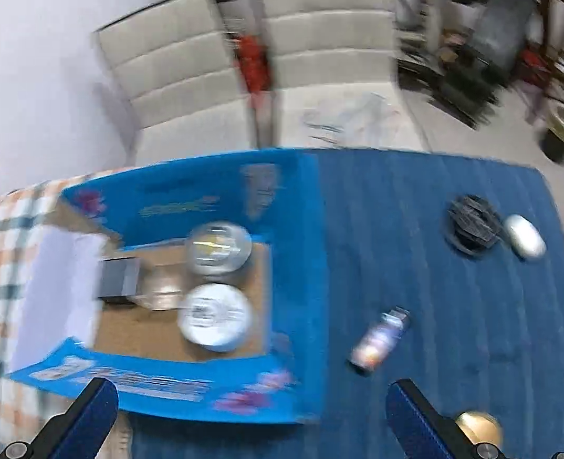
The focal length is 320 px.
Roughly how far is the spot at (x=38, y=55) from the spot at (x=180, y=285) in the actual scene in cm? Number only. 92.6
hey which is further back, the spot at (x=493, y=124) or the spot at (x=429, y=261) spot at (x=493, y=124)
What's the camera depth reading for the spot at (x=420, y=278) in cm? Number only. 34.9
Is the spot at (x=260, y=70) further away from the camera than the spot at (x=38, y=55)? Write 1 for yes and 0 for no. 1
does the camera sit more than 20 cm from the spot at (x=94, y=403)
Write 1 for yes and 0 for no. 0
